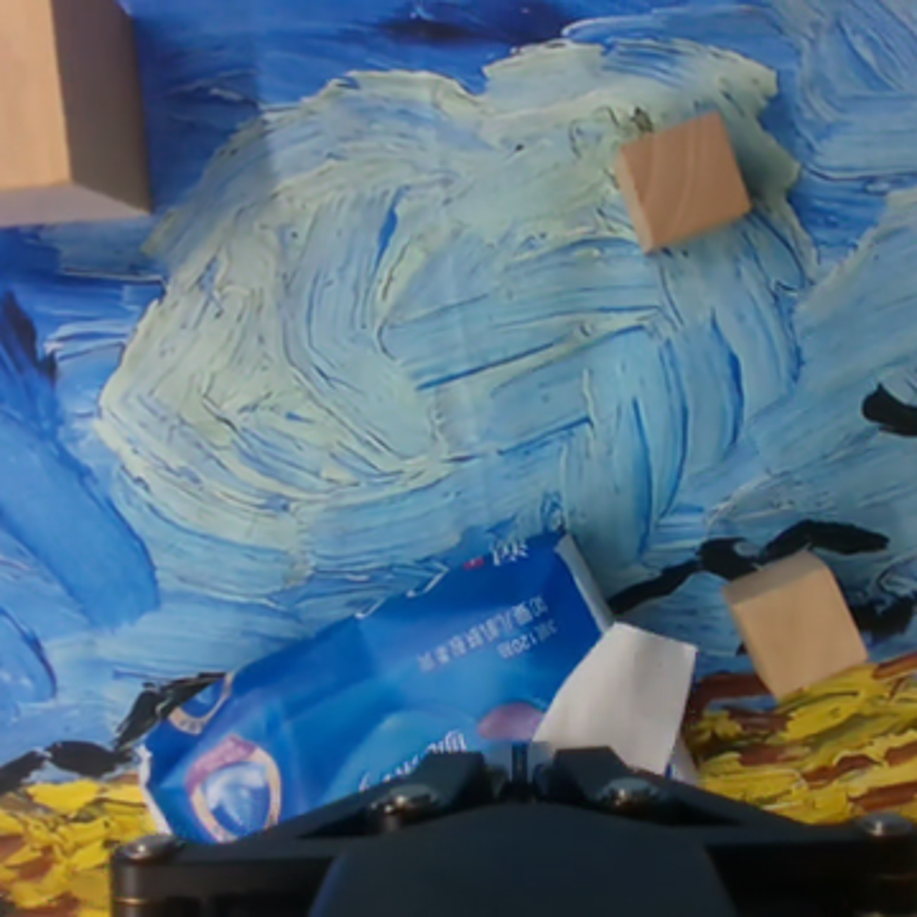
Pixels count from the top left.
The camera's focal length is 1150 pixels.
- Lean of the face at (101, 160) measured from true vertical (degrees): 2°
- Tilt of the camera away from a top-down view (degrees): 6°
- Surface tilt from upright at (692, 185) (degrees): 86°
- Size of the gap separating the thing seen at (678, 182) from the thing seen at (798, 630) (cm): 9.7 cm
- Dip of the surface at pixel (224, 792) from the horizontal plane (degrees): 20°
